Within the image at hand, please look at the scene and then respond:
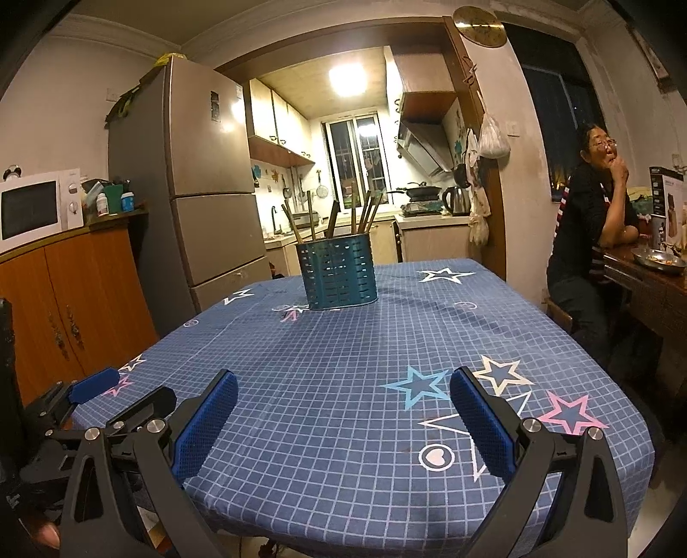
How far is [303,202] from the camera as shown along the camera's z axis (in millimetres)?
3426

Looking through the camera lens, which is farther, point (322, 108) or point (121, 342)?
point (322, 108)

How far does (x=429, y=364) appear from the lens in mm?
291

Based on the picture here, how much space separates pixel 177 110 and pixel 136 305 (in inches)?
31.69

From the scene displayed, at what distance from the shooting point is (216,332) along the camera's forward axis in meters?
0.51

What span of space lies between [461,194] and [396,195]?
6.212 ft

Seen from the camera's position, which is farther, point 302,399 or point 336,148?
point 336,148

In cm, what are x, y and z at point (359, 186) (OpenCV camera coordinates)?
(23.0, -143.5, 339.5)

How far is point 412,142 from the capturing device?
2.21 m

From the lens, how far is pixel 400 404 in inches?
9.38

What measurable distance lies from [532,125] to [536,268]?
2.774ft

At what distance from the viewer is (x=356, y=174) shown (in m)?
3.38

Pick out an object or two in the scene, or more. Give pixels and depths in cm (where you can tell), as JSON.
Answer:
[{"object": "fridge", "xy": [193, 214], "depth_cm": 87.3}, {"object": "orange cabinet", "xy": [64, 301]}, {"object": "microwave", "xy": [35, 210]}, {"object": "seated person", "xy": [597, 232]}]

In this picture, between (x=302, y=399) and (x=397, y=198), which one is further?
(x=397, y=198)

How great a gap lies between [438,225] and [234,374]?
1.51m

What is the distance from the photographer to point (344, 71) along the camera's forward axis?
1863 millimetres

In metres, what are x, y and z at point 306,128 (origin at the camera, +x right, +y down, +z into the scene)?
(-0.467, -2.166, 2.982)

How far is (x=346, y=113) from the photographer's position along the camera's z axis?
3.01m
